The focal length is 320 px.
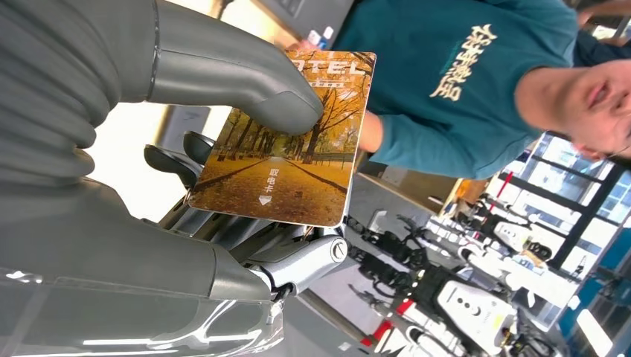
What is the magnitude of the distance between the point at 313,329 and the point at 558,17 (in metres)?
1.270

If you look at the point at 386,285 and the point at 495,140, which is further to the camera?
the point at 386,285

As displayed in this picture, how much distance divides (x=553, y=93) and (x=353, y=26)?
473mm

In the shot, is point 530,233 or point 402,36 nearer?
point 402,36

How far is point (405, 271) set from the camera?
211.6cm

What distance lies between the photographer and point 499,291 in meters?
1.893

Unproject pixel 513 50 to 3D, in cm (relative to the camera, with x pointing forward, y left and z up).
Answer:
(69.2, -43.4, 28.9)

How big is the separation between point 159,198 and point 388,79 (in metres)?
0.579

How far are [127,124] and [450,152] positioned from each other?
0.634 m

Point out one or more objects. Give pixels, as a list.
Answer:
- key card (286, 142)

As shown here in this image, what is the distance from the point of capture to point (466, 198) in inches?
95.18

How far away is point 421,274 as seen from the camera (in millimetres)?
1990

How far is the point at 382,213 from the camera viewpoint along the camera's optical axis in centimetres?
372.1

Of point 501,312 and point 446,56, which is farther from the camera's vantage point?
point 501,312

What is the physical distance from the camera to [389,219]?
3.834m

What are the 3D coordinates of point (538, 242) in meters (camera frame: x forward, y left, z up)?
(3.585, -2.525, -0.673)

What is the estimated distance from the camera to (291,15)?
44.0 cm

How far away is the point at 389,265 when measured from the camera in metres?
2.124
